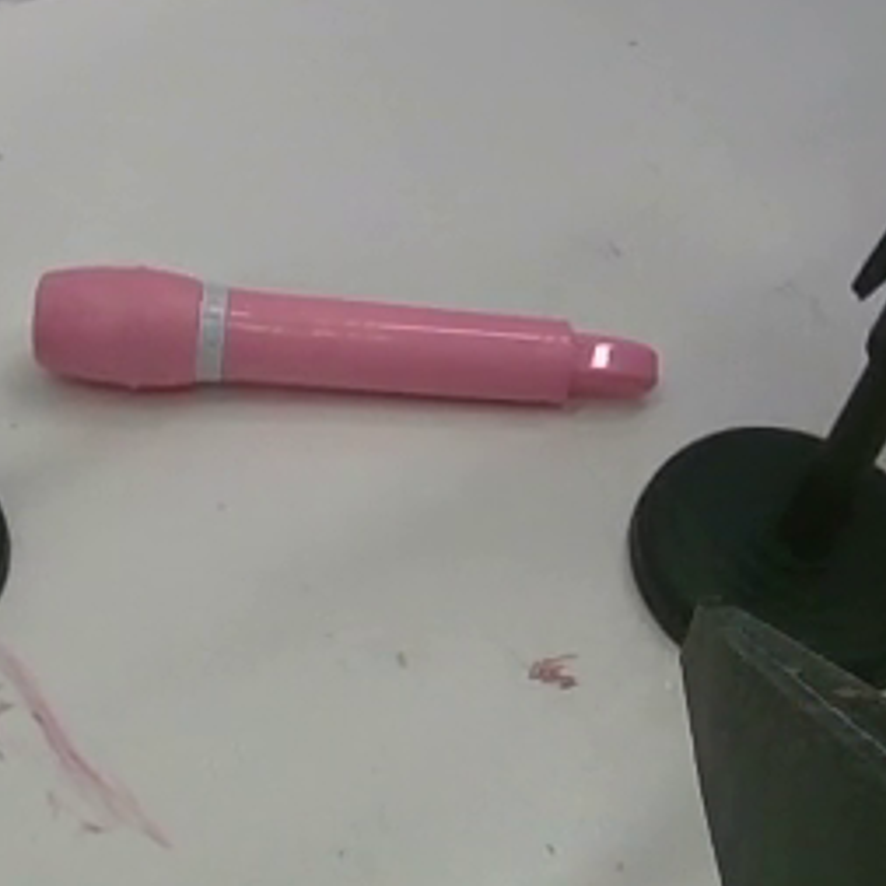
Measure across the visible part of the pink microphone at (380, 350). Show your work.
Real size ≈ 23.4 cm
Endpoints: (37, 319), (657, 375)
Size in pixels = √((657 - 37)² + (375 - 319)²) = 623 px
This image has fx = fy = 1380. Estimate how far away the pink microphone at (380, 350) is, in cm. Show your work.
Depth = focal length × real size / size in pixels = 1380 × 23.4 / 623 = 51.8 cm
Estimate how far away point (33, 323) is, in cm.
50.3
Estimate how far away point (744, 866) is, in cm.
12.9
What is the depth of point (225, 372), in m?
0.51
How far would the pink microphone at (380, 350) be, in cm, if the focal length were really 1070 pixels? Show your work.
Depth = focal length × real size / size in pixels = 1070 × 23.4 / 623 = 40.2 cm
